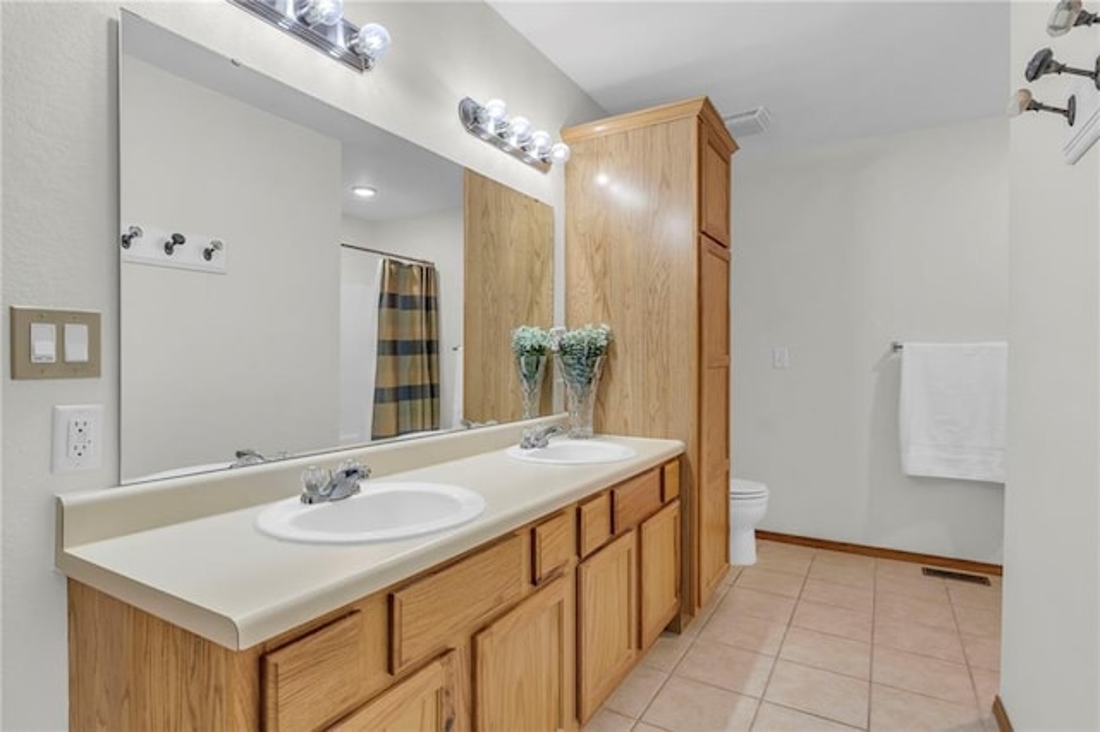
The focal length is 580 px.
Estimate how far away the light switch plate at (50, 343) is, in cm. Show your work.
Endpoints: (10, 343), (101, 343)
True size ~ 15.9 cm
Apparent size = 101 - 10 = 91 px
Distance from the camera = focal length * true size / apparent size = 580 * 15.9 / 91 = 101.3 cm
